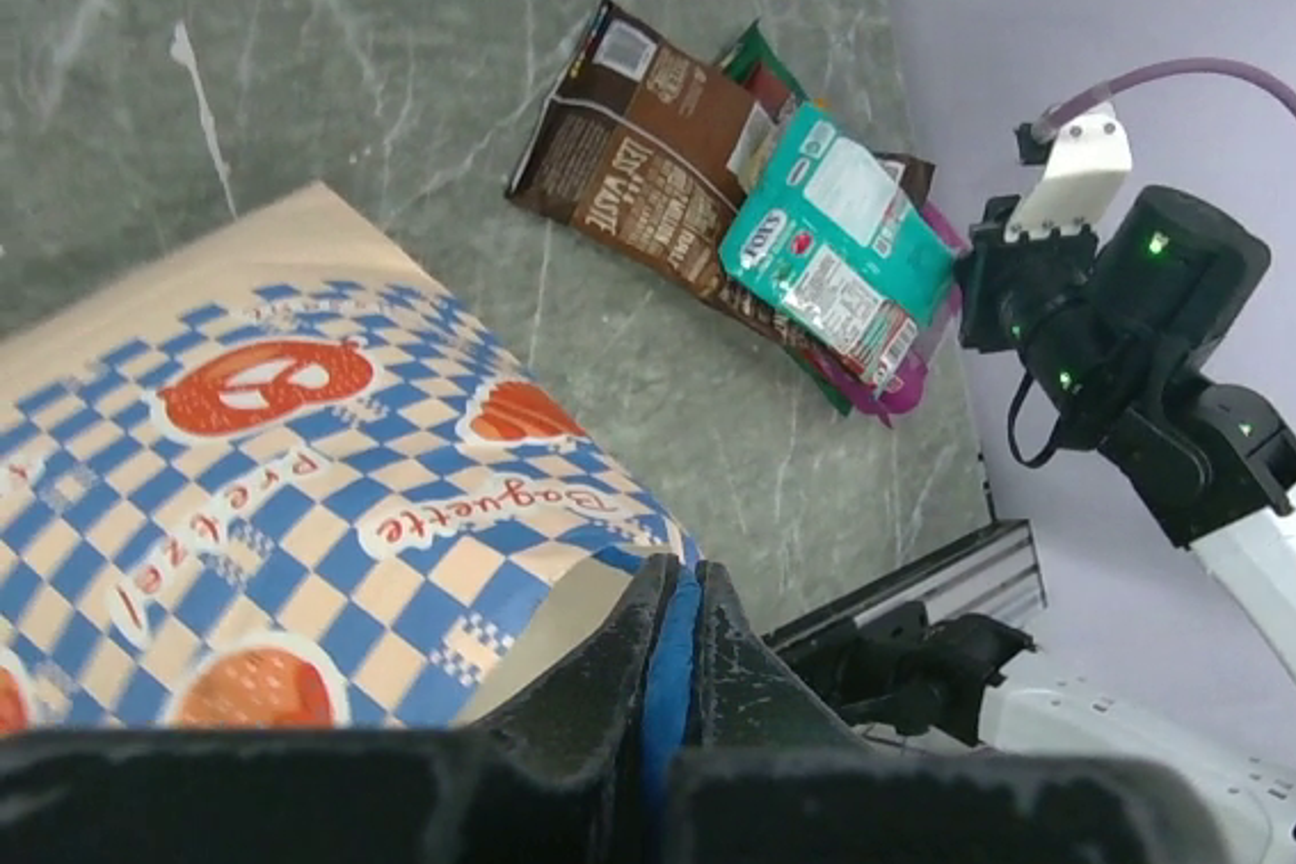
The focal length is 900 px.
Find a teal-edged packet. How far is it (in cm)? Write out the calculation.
Location: (826, 241)
Edges: (758, 179), (932, 317)
Size in pixels = √((932 - 758)² + (317 - 179)²) = 222 px
Physical size ≈ 15.8 cm
Depth = focal length · physical size / size in pixels = 900 · 15.8 / 222 = 64.1 cm
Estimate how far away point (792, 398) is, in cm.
71.0
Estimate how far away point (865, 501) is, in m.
0.759
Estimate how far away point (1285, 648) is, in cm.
44.9
